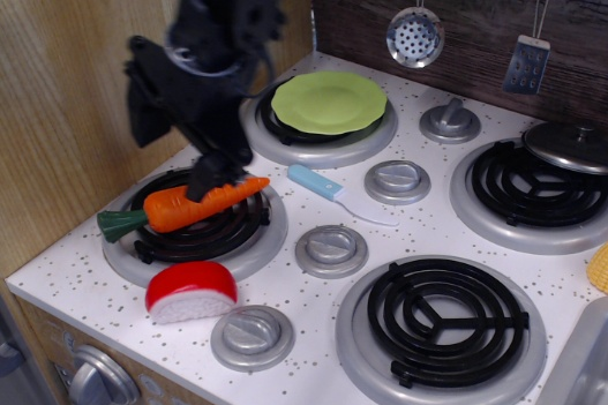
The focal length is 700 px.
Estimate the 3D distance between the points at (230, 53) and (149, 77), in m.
0.076
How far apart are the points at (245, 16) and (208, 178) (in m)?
0.113
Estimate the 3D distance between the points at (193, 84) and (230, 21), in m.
0.051
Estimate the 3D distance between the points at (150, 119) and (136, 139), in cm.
1.9
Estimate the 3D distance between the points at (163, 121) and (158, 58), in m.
0.053
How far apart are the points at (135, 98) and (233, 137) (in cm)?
6.8
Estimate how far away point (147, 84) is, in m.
0.417
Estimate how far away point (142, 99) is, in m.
0.415
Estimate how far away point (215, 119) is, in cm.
40.6
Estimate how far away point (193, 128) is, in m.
0.420
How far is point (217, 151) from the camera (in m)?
0.410
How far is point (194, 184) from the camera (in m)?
0.432
